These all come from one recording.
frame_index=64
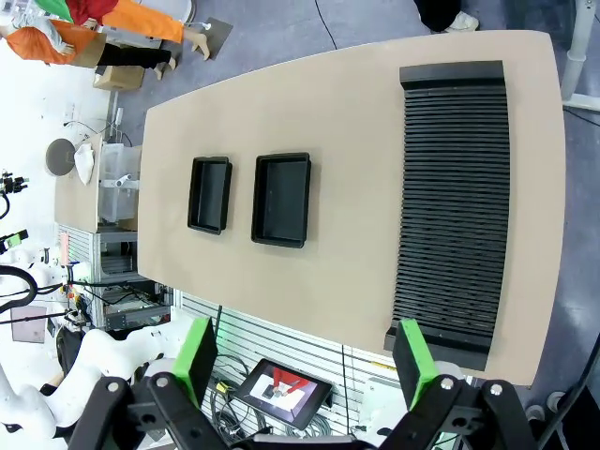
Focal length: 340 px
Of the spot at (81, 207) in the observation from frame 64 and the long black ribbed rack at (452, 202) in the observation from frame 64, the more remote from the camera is the spot at (81, 207) in the observation from frame 64.
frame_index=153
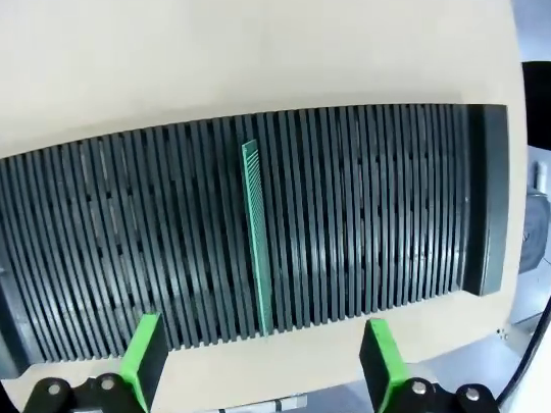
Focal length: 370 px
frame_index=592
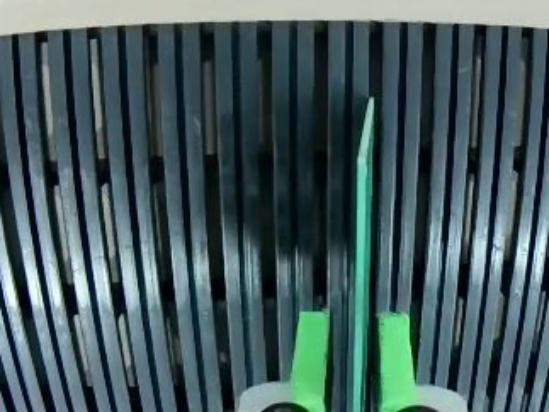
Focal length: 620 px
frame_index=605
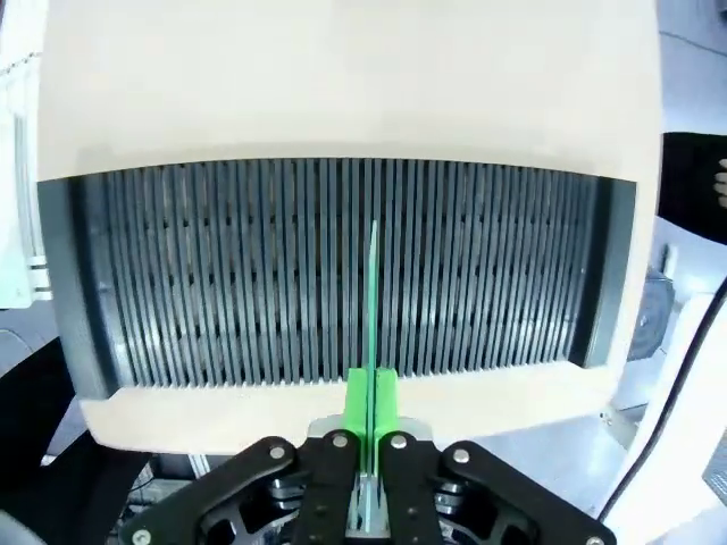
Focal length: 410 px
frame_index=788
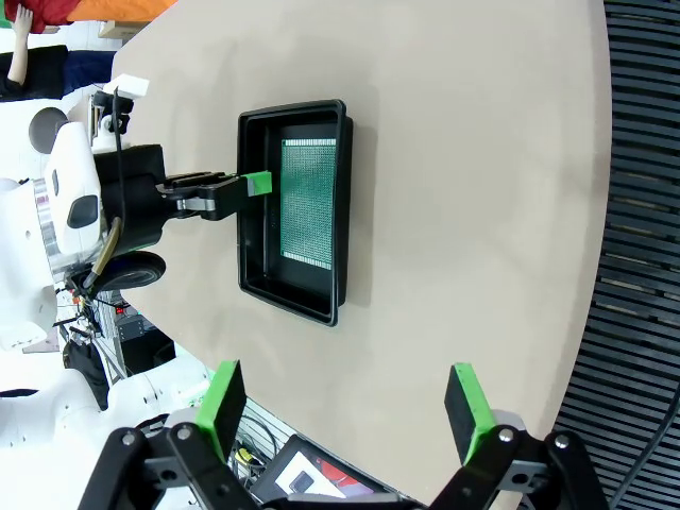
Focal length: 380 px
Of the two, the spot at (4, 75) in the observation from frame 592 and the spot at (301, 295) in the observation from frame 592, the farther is the spot at (301, 295) in the observation from frame 592.
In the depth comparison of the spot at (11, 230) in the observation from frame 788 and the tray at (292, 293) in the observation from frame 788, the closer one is the spot at (11, 230) in the observation from frame 788.
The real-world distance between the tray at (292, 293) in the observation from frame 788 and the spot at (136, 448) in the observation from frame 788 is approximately 1 ft.
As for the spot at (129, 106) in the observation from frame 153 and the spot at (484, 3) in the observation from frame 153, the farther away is the spot at (484, 3) in the observation from frame 153.
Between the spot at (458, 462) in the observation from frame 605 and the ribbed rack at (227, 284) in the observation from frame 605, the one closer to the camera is the spot at (458, 462) in the observation from frame 605.
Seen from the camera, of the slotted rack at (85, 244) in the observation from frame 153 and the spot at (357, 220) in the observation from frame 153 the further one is the spot at (357, 220) in the observation from frame 153.
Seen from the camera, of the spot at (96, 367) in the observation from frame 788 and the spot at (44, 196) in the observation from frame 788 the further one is the spot at (96, 367) in the observation from frame 788.
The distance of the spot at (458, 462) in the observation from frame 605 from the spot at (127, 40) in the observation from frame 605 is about 1 ft.
